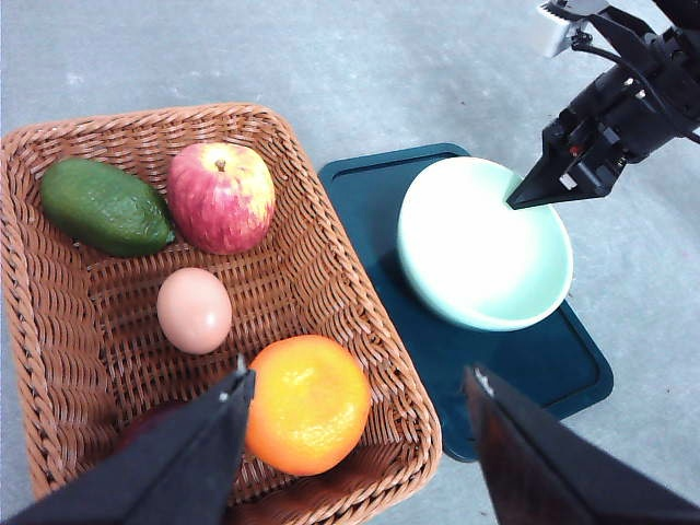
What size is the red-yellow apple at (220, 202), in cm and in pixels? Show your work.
Real size ≈ 7.5 cm
Opposite edges: (220, 143), (220, 253)
Size in pixels = 253 - 143 = 110 px
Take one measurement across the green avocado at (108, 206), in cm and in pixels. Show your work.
Real size ≈ 5.1 cm
Opposite edges: (91, 244), (124, 173)
Size in pixels = √((124 - 91)² + (244 - 173)²) = 78 px
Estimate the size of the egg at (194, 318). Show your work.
Real size ≈ 5.5 cm
Opposite edges: (194, 268), (194, 353)
Size in pixels = 353 - 268 = 85 px
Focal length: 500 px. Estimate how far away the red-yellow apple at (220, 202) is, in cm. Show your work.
Distance from the camera = focal length · real size / size in pixels = 500 · 7.5 / 110 = 34.1 cm
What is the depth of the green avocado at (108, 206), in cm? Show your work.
Distance from the camera = focal length · real size / size in pixels = 500 · 5.1 / 78 = 32.7 cm
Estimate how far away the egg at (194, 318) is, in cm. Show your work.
Distance from the camera = focal length · real size / size in pixels = 500 · 5.5 / 85 = 32.4 cm
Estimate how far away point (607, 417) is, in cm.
39.1
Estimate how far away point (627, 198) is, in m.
0.536
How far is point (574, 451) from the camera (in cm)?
8.6
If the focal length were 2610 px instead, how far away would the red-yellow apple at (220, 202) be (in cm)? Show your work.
Distance from the camera = focal length · real size / size in pixels = 2610 · 7.5 / 110 = 178.0 cm
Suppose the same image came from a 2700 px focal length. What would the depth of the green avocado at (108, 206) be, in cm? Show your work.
Distance from the camera = focal length · real size / size in pixels = 2700 · 5.1 / 78 = 176.5 cm
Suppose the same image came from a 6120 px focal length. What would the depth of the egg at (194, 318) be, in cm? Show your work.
Distance from the camera = focal length · real size / size in pixels = 6120 · 5.5 / 85 = 396.0 cm
